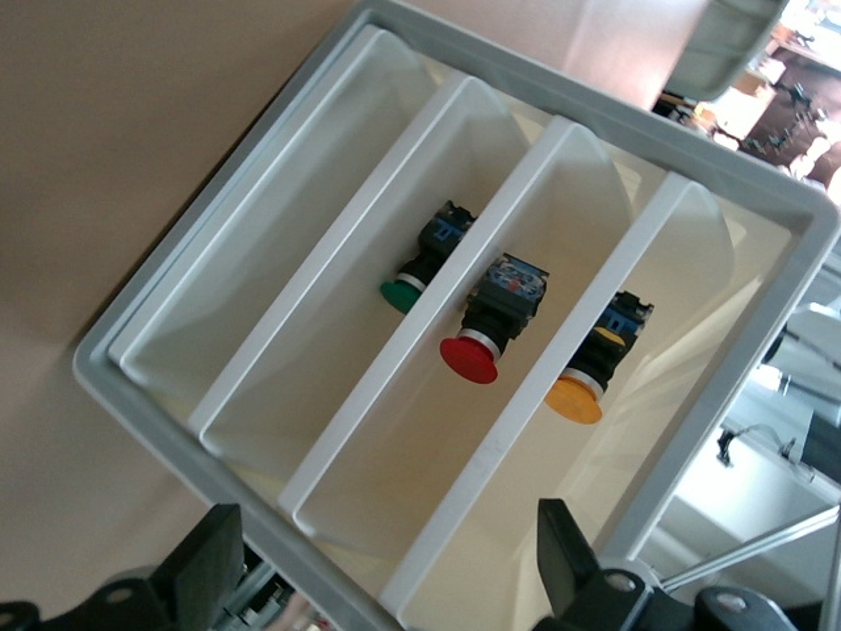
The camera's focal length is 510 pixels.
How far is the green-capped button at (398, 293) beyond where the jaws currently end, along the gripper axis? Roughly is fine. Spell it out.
Twenty centimetres
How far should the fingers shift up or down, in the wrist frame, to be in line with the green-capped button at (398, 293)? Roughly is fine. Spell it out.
Six centimetres up
